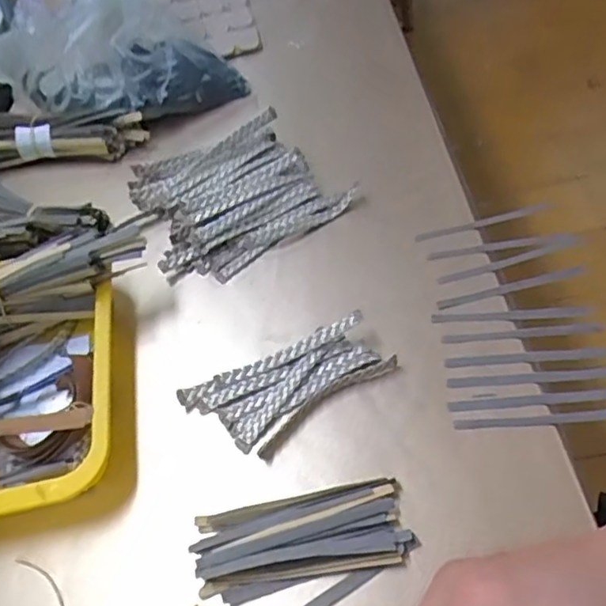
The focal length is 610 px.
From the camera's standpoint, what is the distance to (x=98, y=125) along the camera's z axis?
2.369 ft

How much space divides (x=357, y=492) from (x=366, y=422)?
0.06 m

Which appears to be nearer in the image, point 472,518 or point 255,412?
point 472,518

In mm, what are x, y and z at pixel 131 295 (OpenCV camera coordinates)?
(-162, -6, 595)

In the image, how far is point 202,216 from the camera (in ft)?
2.03

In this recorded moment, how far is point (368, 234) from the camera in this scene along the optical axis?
0.61 metres

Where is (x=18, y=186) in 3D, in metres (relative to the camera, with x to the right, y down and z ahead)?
(-0.327, -0.133, 0.745)

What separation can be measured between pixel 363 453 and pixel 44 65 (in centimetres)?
60.2

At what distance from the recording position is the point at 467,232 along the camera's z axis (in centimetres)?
59.1

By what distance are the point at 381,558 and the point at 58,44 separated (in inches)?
26.16

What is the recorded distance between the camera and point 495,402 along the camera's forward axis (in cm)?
47.5

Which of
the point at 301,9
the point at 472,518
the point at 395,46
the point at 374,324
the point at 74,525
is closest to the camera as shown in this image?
the point at 472,518

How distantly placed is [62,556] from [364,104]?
0.73m

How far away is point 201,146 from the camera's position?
28.14 inches

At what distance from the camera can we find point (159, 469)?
48.4 centimetres

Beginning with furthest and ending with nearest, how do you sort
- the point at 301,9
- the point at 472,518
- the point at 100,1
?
1. the point at 301,9
2. the point at 100,1
3. the point at 472,518

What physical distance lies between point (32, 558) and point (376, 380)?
0.960 ft

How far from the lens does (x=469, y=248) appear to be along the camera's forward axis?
579 millimetres

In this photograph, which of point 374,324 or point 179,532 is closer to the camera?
point 179,532

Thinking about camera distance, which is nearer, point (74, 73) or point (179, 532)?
point (179, 532)

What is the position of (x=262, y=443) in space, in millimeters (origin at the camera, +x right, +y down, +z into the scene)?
(-32, 112, 481)

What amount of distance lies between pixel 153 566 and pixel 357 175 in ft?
2.33

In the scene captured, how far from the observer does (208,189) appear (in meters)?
0.64
